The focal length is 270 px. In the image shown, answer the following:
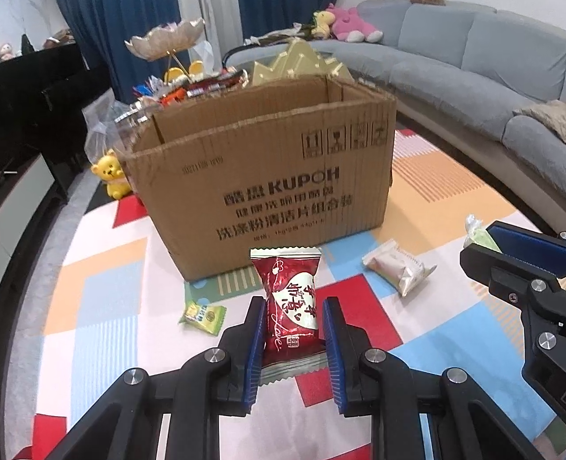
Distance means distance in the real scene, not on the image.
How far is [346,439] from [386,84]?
1.482 meters

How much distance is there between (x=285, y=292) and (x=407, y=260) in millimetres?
166

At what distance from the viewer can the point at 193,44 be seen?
1.643ft

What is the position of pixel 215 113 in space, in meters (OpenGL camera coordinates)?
(-0.082, 0.142, -0.303)

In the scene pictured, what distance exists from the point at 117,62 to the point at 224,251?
2.637 metres

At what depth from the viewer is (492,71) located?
0.956 meters

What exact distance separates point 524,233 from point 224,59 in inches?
98.88

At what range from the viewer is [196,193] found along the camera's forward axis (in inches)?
8.24

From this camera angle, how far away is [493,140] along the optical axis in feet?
2.347

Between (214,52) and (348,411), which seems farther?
(214,52)

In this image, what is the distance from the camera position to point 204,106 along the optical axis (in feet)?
0.966

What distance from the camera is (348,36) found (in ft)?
5.814

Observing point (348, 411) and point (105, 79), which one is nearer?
point (348, 411)

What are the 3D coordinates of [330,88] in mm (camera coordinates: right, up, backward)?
(59, 183, -314)

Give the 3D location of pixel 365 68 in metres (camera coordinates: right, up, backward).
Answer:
(0.463, 0.929, -1.310)

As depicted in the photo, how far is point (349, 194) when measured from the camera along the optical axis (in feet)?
0.836

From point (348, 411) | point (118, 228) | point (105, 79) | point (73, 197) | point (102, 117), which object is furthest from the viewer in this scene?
point (105, 79)

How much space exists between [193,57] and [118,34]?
796mm

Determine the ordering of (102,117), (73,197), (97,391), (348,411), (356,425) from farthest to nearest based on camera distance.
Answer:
(73,197) > (102,117) > (97,391) > (356,425) > (348,411)

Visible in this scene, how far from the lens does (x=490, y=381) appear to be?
155 millimetres

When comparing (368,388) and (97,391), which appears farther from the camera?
(97,391)

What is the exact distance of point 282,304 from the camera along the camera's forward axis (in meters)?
0.108

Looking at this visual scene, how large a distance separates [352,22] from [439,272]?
2432 millimetres
